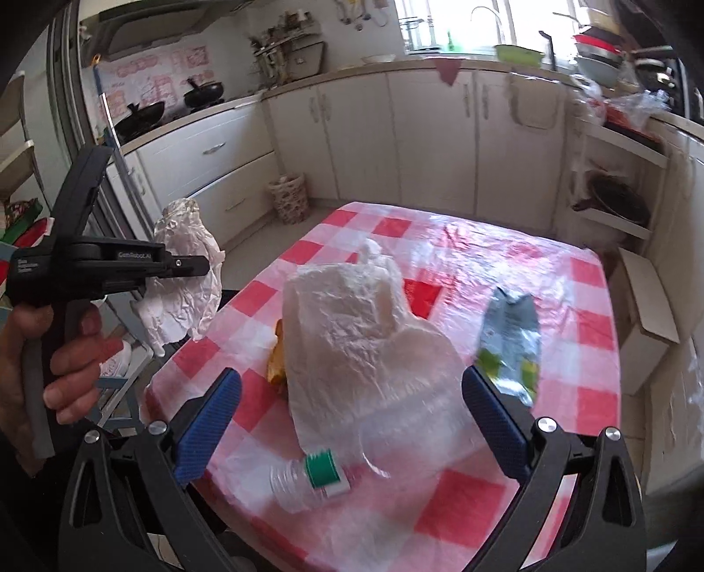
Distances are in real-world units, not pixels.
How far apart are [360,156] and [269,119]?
602 mm

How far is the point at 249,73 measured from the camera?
54.88 inches

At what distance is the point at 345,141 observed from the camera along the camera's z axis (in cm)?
117.3

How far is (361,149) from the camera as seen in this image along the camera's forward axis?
3.838 feet

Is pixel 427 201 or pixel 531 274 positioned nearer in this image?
pixel 531 274

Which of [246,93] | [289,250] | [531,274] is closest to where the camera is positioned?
[531,274]

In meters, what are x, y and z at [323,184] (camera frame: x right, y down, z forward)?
(-0.164, -0.620, 1.423)

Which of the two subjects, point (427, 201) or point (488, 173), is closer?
point (488, 173)

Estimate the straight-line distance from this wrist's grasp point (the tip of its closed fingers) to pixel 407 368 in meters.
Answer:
0.094

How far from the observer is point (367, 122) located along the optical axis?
41.51 inches

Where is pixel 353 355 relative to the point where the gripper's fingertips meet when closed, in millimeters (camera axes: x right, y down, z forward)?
(0, 9, 72)

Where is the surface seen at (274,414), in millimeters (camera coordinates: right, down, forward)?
(-73, 111, 229)

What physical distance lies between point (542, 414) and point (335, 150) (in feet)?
4.511

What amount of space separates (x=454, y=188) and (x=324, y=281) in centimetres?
107.2

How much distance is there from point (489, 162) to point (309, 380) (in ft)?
3.574

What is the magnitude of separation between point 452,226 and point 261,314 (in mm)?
324

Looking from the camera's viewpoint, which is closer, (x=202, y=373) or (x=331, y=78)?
(x=202, y=373)

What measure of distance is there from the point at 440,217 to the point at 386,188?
2.964 feet

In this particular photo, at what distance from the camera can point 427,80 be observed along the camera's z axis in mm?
791

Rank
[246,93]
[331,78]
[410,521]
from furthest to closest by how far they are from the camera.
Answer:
1. [246,93]
2. [331,78]
3. [410,521]

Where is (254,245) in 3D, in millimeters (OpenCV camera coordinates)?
(-523, -267, 1375)

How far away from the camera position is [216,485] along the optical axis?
176 mm

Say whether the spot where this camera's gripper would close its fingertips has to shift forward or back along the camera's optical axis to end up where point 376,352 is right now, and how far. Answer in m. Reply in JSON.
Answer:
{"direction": "forward", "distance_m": 0.074}

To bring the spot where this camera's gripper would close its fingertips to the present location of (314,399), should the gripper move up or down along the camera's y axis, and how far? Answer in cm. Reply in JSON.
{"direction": "down", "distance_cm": 5.1}

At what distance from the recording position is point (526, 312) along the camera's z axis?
8.68 inches

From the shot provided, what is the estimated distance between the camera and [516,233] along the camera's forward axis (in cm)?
37.8

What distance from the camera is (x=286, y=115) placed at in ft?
3.943
